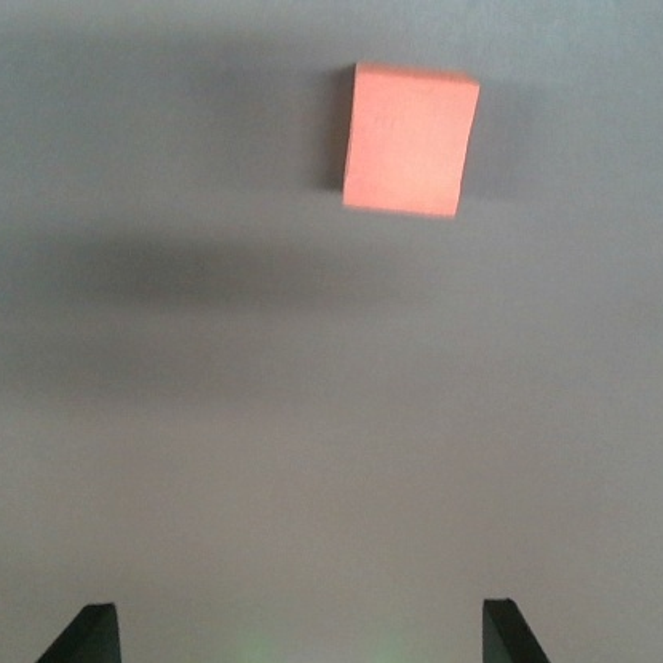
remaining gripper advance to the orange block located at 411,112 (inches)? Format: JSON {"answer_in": 6.3}
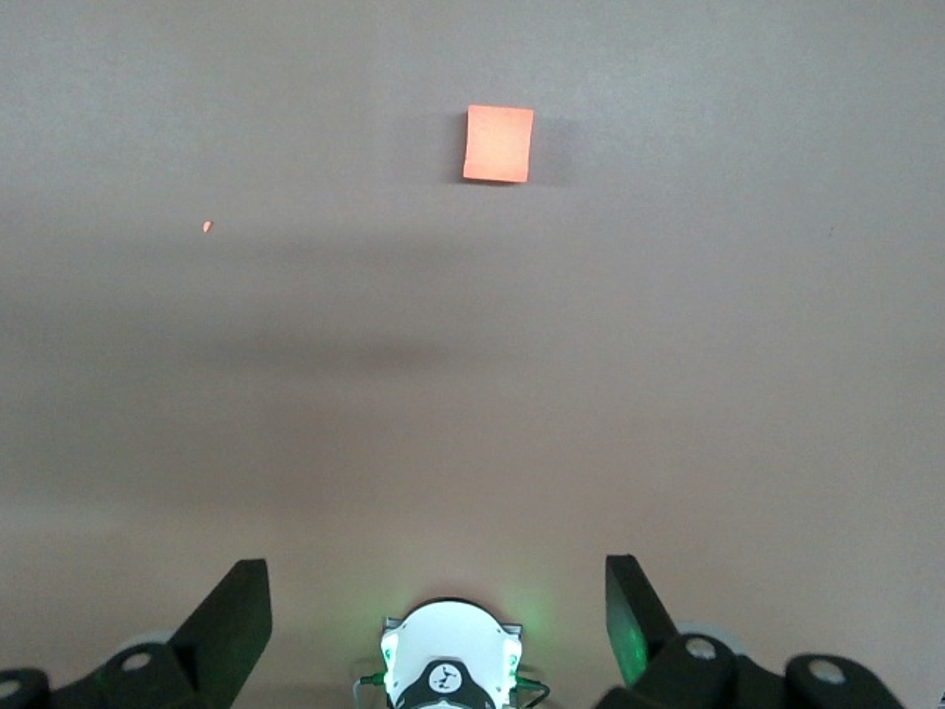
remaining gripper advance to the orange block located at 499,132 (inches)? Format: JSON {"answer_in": 15.2}
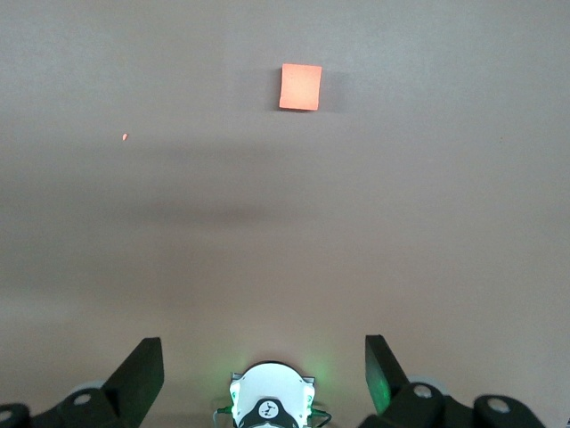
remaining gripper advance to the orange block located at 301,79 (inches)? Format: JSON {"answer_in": 15.2}
